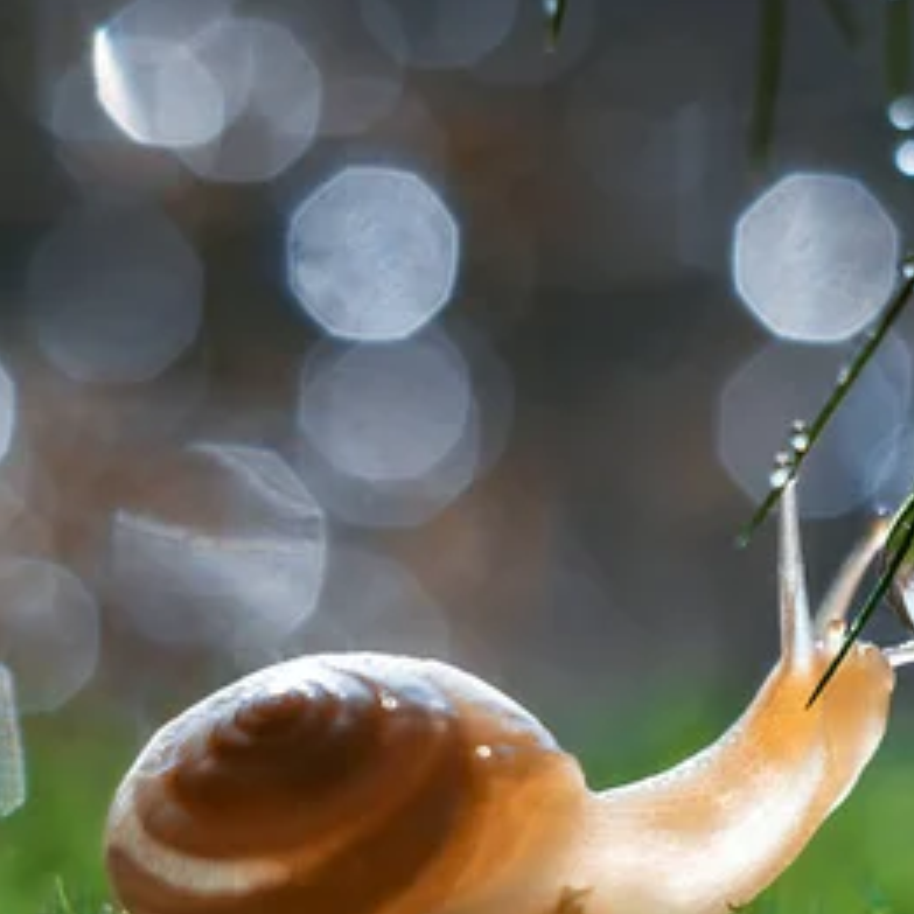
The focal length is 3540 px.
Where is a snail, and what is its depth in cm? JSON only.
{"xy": [471, 828], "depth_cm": 9.6}
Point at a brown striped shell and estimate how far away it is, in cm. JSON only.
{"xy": [337, 810], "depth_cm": 9.4}
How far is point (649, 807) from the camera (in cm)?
10.3
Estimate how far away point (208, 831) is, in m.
0.09
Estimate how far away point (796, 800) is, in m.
0.10
